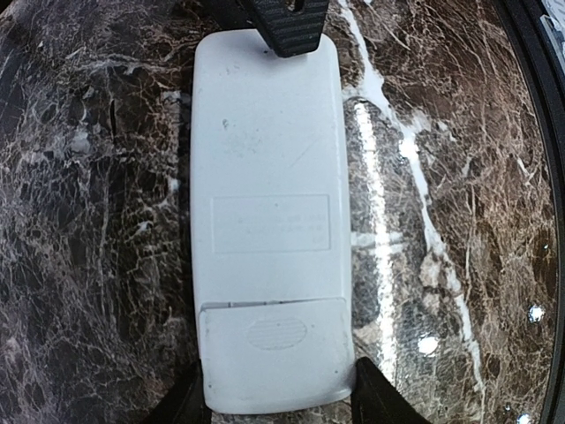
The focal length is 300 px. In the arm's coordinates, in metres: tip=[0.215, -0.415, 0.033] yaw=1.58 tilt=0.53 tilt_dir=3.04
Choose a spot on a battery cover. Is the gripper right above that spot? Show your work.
Battery cover: pixel (275, 354)
Where the gripper would land: (282, 373)
Gap right in the picture ≈ -0.002 m
Gap up in the picture ≈ 0.010 m
Picture right, in the arm's axes = (cos(yaw), sin(yaw)) = (cos(1.58), sin(1.58)) = (-0.009, 1.000)
Picture up, in the arm's axes = (-sin(yaw), cos(yaw)) = (-1.000, -0.009)
Move = gap right × picture right + gap up × picture up = -0.002 × (-0.009, 1.000) + 0.010 × (-1.000, -0.009) = (-0.010, -0.002) m
New position = tip + move = (0.215, -0.415) + (-0.010, -0.002) = (0.205, -0.417) m
Length of the move = √((-0.010)² + (-0.002)²) = 0.010 m
Lined up (within 0.02 m)? 0.010 < 0.02, so yes
